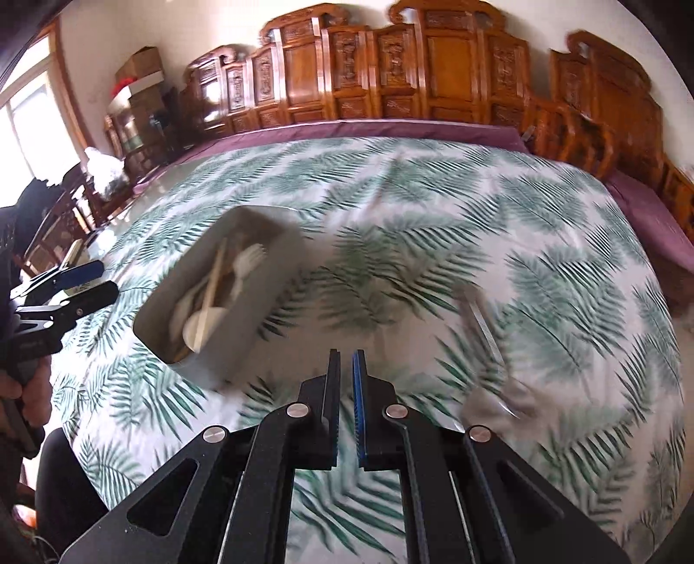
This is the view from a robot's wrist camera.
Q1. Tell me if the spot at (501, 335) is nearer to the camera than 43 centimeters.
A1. Yes.

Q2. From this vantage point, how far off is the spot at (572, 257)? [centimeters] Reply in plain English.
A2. The spot at (572, 257) has a depth from the camera of 24.6 centimeters.

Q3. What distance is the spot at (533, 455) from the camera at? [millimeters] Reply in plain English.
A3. The range from the camera to the spot at (533, 455) is 138 millimeters.

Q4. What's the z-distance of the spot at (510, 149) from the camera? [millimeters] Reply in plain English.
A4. The estimated depth of the spot at (510, 149) from the camera is 683 millimeters.

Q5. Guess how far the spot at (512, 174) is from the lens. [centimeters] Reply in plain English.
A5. In camera coordinates, the spot at (512, 174) has a depth of 38.0 centimeters.

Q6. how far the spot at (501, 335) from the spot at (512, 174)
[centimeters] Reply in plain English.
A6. The spot at (501, 335) and the spot at (512, 174) sit about 34.4 centimeters from each other.

